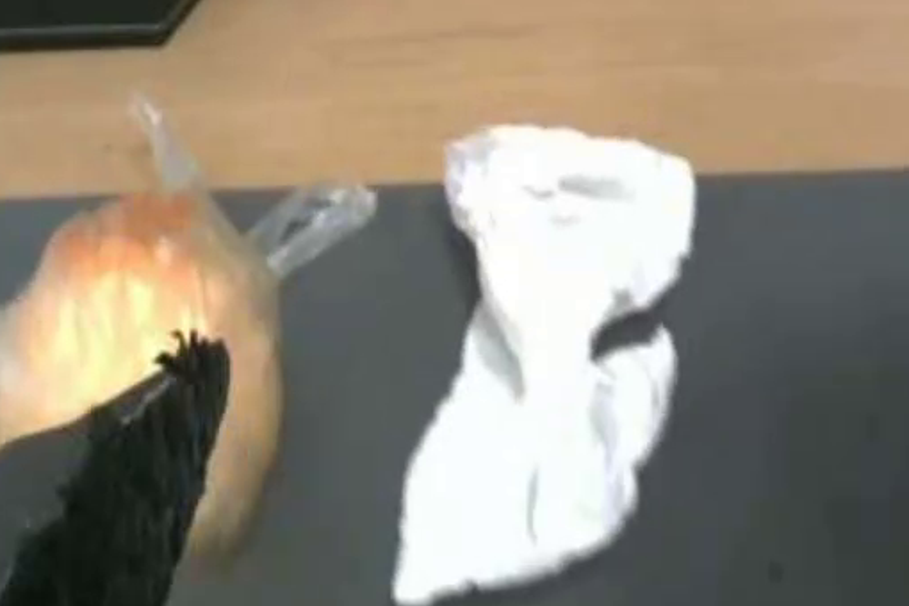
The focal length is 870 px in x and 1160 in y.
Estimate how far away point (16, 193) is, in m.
0.373
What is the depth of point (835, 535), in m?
0.234
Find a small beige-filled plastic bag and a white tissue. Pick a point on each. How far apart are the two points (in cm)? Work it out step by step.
Small beige-filled plastic bag: at (154, 266), depth: about 22.1 cm
White tissue: at (521, 480), depth: about 23.4 cm
Offset in the image plane: about 10.3 cm
Depth offset = 23.4 - 22.1 = 1.3 cm
Straight-line distance = sqrt(offset in the image plane^2 + depth offset^2) = sqrt(10.3^2 + 1.3^2) = 10.4 cm
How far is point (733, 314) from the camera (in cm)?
29.2
